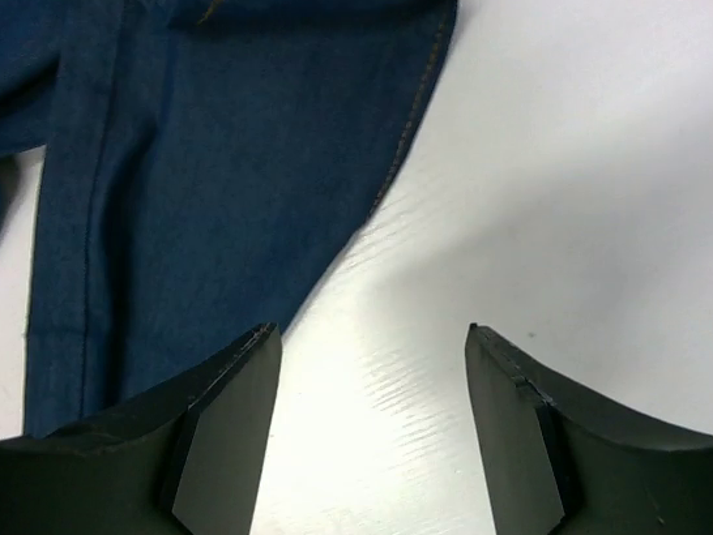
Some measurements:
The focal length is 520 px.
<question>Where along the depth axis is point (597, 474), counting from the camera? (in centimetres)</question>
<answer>5.9 centimetres.</answer>
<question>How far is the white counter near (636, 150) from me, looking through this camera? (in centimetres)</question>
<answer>22.4 centimetres.</answer>
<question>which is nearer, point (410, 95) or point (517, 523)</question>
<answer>Point (517, 523).</answer>
